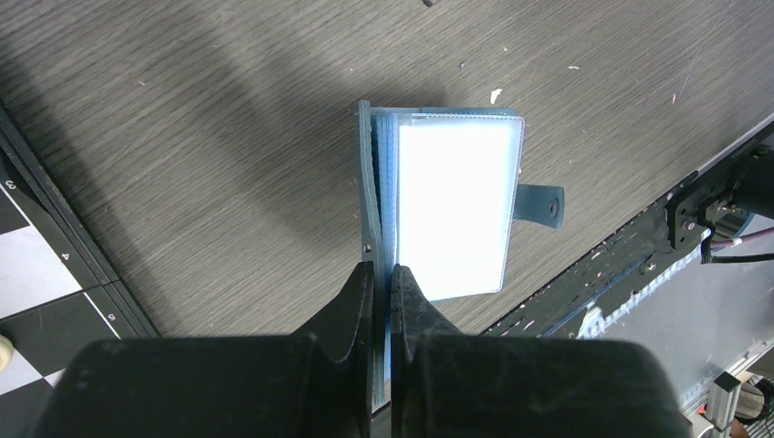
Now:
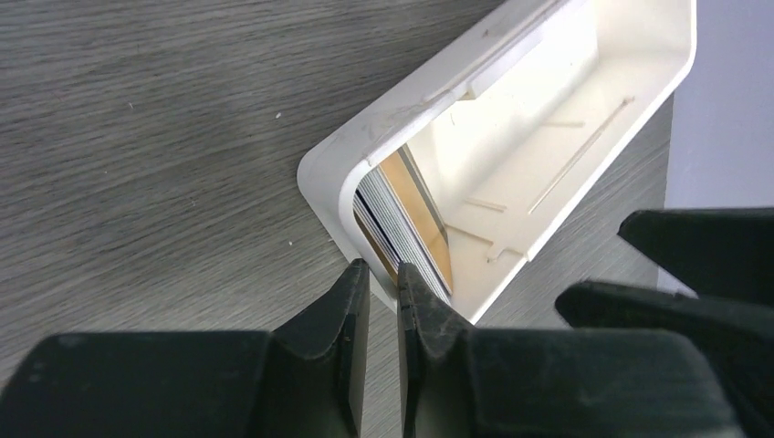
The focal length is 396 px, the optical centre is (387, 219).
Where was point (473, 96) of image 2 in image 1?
out of view
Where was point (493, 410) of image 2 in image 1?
on the gripper
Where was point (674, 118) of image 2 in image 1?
out of view
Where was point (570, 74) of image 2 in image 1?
out of view
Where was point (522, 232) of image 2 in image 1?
out of view
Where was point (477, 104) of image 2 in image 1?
out of view
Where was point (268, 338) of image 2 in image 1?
on the gripper
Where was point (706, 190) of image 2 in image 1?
out of view
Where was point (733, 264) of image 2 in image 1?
out of view
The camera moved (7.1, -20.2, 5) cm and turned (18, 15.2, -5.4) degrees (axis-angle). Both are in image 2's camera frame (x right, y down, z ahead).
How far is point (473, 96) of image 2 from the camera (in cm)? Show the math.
Match in image 1: out of view, so can't triangulate
Estimated depth ≈ 15.0 cm
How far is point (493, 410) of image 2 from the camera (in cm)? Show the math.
Match in image 1: it moves with the camera, so can't triangulate
Estimated depth ≈ 3.0 cm
